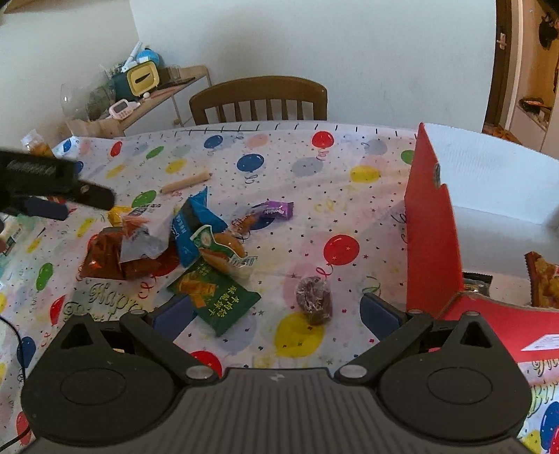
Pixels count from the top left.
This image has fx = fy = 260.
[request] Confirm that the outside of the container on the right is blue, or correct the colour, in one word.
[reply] Red
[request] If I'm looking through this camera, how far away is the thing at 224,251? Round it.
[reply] About 23 cm from the camera.
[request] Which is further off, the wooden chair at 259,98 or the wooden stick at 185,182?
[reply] The wooden chair is the farther one.
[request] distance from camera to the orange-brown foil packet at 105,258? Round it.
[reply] Looks like 23 cm.
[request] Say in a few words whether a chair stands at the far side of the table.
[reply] Yes, a wooden one.
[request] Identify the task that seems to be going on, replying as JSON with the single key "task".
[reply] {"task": "picking up wrapped snacks from the table, probably to sort them into the box"}
